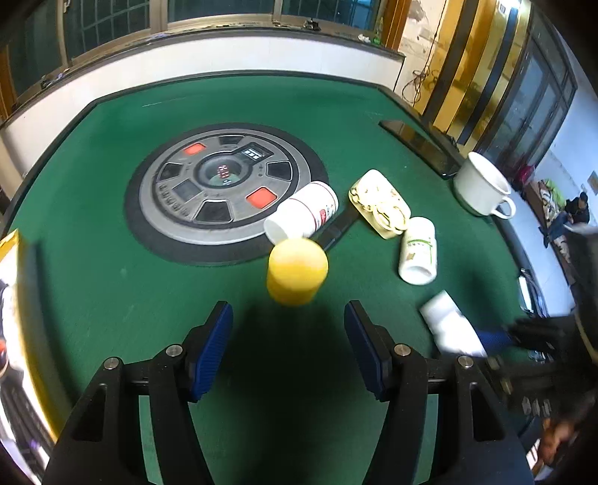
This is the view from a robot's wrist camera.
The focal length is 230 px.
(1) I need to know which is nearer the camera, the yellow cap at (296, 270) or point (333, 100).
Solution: yellow cap at (296, 270)
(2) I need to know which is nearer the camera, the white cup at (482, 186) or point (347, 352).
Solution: point (347, 352)
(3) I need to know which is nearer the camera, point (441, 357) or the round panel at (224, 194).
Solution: point (441, 357)
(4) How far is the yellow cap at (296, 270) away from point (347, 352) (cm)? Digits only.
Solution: 7.0
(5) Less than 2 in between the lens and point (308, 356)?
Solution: no
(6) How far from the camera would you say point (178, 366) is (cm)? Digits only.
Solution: 6.6
